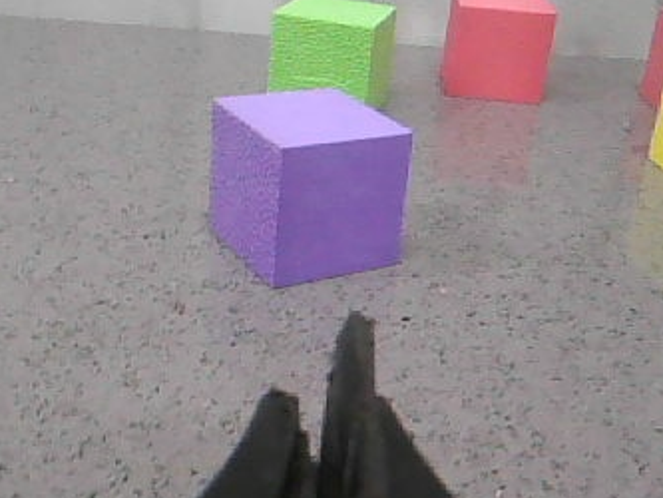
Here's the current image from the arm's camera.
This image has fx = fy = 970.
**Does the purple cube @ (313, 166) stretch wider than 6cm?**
yes

